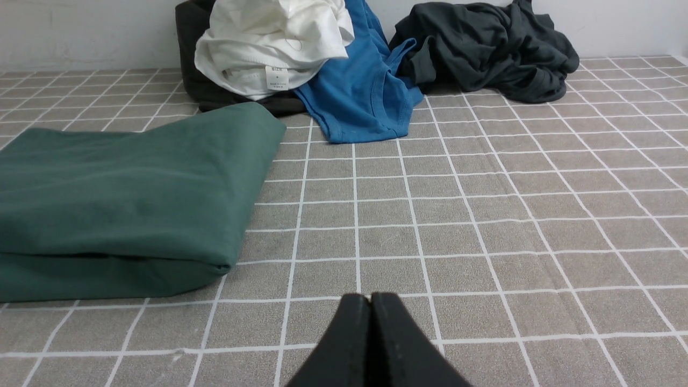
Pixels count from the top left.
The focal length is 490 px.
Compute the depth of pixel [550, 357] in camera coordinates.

11 in

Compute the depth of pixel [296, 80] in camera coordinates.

22 in

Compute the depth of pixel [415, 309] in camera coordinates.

12 in

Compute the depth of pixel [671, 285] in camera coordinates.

13 in

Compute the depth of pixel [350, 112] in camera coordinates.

21 in

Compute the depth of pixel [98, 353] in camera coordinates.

11 in

